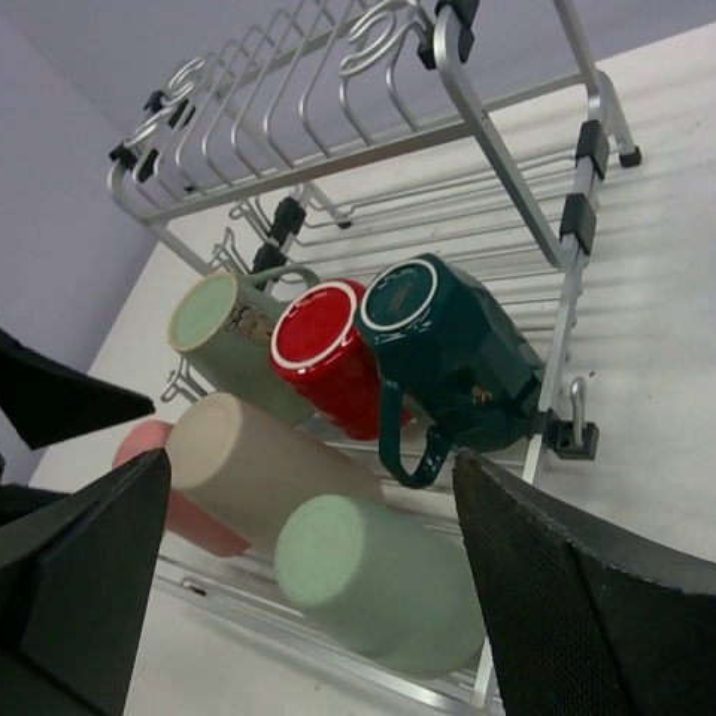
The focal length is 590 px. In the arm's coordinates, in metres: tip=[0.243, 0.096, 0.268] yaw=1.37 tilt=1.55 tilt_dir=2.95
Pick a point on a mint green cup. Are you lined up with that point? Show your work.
Mint green cup: at (387, 585)
Spot straight below the gripper: (606, 640)
Gap right in the image ≈ -0.051 m
Gap up in the image ≈ 0.004 m
Image right, in the arm's axes = (cos(yaw), sin(yaw)) = (cos(1.37), sin(1.37)) = (0.199, 0.980)
Image up, in the arm's axes = (-sin(yaw), cos(yaw)) = (-0.980, 0.199)
Move = gap right × image right + gap up × image up = -0.051 × (0.199, 0.980) + 0.004 × (-0.980, 0.199) = (-0.014, -0.049) m
Goal = tip + move = (0.243, 0.096) + (-0.014, -0.049) = (0.229, 0.047) m
Length of the move = √((-0.014)² + (-0.049)²) = 0.051 m
Lined up (within 0.02 m)? 0.051 ≥ 0.02, so no
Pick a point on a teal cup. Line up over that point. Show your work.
Teal cup: at (449, 349)
Spot straight below the gripper: (606, 640)
Gap right in the image ≈ -0.003 m
Gap up in the image ≈ 0.111 m
Image right, in the arm's axes = (cos(yaw), sin(yaw)) = (cos(1.37), sin(1.37)) = (0.199, 0.980)
Image up, in the arm's axes = (-sin(yaw), cos(yaw)) = (-0.980, 0.199)
Move = gap right × image right + gap up × image up = -0.003 × (0.199, 0.980) + 0.111 × (-0.980, 0.199) = (-0.109, 0.019) m
Goal = tip + move = (0.243, 0.096) + (-0.109, 0.019) = (0.134, 0.115) m
Length of the move = √((-0.109)² + 0.019²) = 0.111 m
Lined up to begin with (within 0.02 m)? 0.111 ≥ 0.02, so no
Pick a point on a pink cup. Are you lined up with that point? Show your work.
Pink cup: at (188, 521)
Spot straight below the gripper: (606, 640)
Gap right in the image ≈ -0.228 m
Gap up in the image ≈ 0.092 m
Image right, in the arm's axes = (cos(yaw), sin(yaw)) = (cos(1.37), sin(1.37)) = (0.199, 0.980)
Image up, in the arm's axes = (-sin(yaw), cos(yaw)) = (-0.980, 0.199)
Move = gap right × image right + gap up × image up = -0.228 × (0.199, 0.980) + 0.092 × (-0.980, 0.199) = (-0.136, -0.205) m
Goal = tip + move = (0.243, 0.096) + (-0.136, -0.205) = (0.107, -0.109) m
Length of the move = √((-0.136)² + (-0.205)²) = 0.246 m
Lined up (within 0.02 m)? 0.246 ≥ 0.02, so no
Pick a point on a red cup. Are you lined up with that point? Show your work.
Red cup: at (321, 357)
Spot straight below the gripper: (606, 640)
Gap right in the image ≈ -0.088 m
Gap up in the image ≈ 0.151 m
Image right, in the arm's axes = (cos(yaw), sin(yaw)) = (cos(1.37), sin(1.37)) = (0.199, 0.980)
Image up, in the arm's axes = (-sin(yaw), cos(yaw)) = (-0.980, 0.199)
Move = gap right × image right + gap up × image up = -0.088 × (0.199, 0.980) + 0.151 × (-0.980, 0.199) = (-0.165, -0.056) m
Goal = tip + move = (0.243, 0.096) + (-0.165, -0.056) = (0.078, 0.040) m
Length of the move = √((-0.165)² + (-0.056)²) = 0.174 m
Lined up (within 0.02 m)? 0.174 ≥ 0.02, so no
